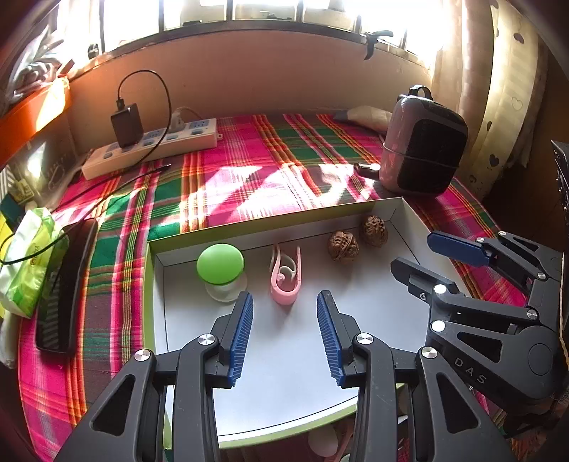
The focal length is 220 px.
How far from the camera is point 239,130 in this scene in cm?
34.8

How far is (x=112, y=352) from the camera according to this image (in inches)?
4.69

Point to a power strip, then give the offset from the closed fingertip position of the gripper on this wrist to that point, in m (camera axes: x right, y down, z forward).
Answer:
(152, 142), offset (-0.204, -0.189, 0.139)

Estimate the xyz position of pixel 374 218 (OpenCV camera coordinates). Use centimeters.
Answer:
(8.2, -2.1, 18.6)

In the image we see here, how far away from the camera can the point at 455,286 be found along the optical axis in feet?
0.32

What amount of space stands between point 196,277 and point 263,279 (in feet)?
0.18

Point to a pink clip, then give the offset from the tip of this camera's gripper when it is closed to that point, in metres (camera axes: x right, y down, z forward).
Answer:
(284,281), offset (0.000, -0.005, 0.031)

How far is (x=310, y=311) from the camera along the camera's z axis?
0.522 feet

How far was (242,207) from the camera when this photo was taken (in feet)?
0.73

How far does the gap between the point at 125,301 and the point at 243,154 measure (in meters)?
0.24

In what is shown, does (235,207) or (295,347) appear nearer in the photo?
(295,347)

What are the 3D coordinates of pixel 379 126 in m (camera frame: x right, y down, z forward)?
(0.195, -0.237, 0.375)

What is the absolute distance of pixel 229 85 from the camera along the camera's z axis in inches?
13.93

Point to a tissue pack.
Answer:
[25, 280]

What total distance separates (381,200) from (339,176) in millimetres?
90

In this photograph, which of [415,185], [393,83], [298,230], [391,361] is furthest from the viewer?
[393,83]

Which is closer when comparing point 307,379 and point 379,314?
point 307,379

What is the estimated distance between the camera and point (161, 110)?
1.131 ft

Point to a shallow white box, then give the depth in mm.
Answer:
(251, 225), 168 mm

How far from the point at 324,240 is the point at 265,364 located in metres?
0.12

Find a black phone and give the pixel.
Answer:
(67, 284)

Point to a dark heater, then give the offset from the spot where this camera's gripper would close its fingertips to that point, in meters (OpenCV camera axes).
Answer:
[423, 152], offset (0.162, -0.138, 0.071)

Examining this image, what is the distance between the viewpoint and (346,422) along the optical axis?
108 millimetres
